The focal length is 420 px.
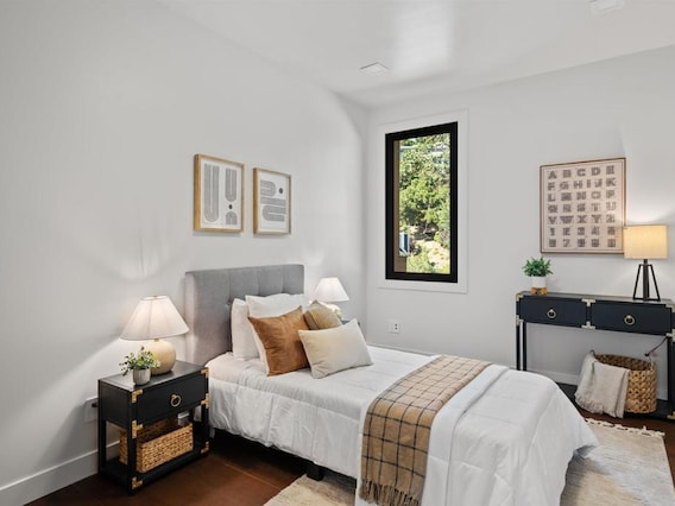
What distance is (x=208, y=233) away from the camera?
3002 millimetres

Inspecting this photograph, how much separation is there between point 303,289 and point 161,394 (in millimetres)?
1728

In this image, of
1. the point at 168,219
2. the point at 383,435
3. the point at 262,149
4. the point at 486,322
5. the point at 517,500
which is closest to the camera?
the point at 517,500

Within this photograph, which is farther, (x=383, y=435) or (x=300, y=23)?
(x=300, y=23)

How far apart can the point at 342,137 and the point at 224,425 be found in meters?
3.03

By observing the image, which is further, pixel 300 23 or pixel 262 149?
pixel 262 149

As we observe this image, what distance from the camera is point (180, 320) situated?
247 centimetres

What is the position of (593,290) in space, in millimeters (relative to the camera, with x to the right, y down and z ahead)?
(2210, 323, 3635)

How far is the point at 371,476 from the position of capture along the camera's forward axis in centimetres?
193

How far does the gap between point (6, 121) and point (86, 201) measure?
1.63 feet

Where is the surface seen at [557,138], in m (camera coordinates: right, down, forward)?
(1.99, -1.04, 3.81)

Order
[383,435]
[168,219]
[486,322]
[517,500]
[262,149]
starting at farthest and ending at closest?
[486,322] > [262,149] > [168,219] > [383,435] > [517,500]

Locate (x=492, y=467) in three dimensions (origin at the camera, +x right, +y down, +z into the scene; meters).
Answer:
(0.62, 0.86, 1.69)

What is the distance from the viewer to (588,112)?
367 cm

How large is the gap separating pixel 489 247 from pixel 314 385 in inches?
100

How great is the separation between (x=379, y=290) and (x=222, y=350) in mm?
2287

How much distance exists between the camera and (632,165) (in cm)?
349

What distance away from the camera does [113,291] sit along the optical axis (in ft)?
7.98

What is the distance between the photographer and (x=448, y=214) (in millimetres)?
4418

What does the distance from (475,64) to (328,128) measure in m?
1.47

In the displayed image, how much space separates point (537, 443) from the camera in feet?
6.06

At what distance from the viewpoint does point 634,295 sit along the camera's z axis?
333cm

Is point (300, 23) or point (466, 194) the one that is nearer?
point (300, 23)
